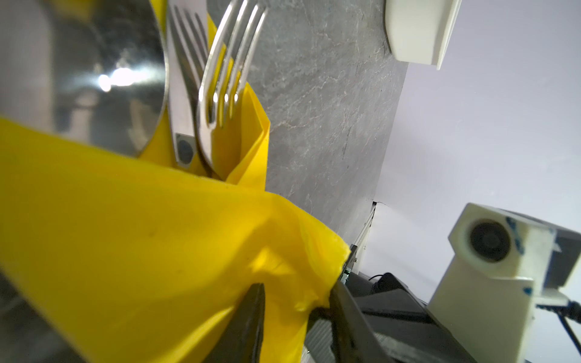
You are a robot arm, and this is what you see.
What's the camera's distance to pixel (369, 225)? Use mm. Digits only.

678

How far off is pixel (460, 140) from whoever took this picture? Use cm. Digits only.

50.8

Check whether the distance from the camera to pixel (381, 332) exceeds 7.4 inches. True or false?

false

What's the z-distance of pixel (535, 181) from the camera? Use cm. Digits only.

46.6

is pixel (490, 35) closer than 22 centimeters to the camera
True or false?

false

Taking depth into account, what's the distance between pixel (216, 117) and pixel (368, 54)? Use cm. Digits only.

20.1

